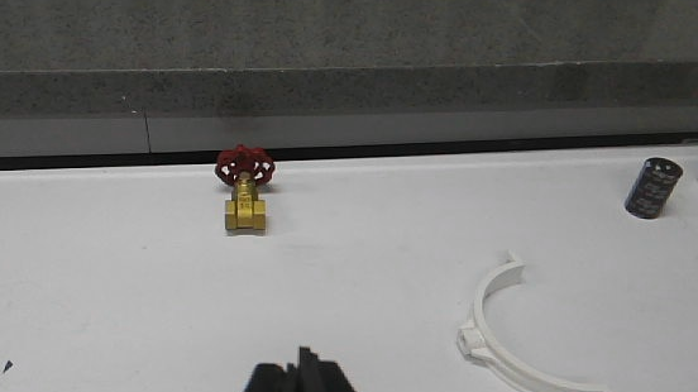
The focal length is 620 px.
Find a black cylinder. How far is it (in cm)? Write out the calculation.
Pixel: (660, 175)
Endpoints: (638, 217), (667, 159)
Size in pixels = √((667 - 638)² + (217 - 159)²) = 65 px
Physical size ≈ 5.2 cm
Distance from the camera = focal length · physical size / size in pixels = 620 · 5.2 / 65 = 49.6 cm
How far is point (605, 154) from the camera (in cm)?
61.4
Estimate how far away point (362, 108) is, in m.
0.571
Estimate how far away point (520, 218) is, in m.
0.544
